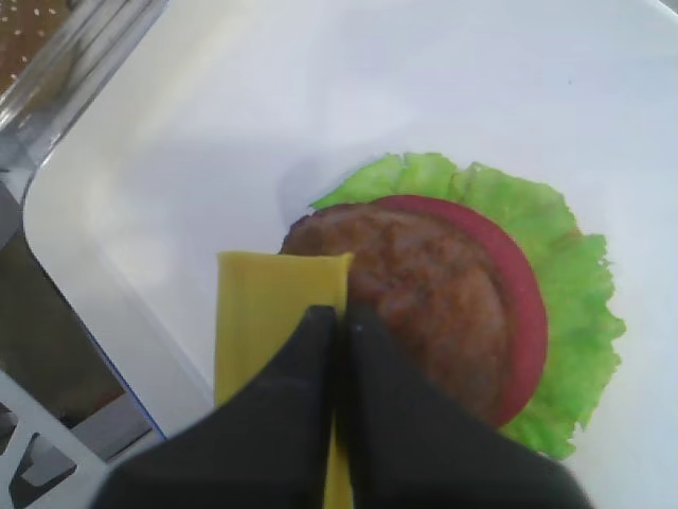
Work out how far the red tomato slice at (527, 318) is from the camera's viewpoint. I'd estimate 16 centimetres.
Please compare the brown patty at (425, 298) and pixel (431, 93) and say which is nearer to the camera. Closer: the brown patty at (425, 298)
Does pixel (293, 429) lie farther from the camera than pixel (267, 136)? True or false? False
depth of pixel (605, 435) The camera is 18 centimetres from pixel (605, 435).
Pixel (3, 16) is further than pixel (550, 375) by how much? I'd say 6 centimetres.
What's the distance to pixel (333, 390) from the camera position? Roughly 11 centimetres from the viewpoint.
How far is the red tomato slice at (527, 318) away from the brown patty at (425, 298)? They're about 3 centimetres apart.
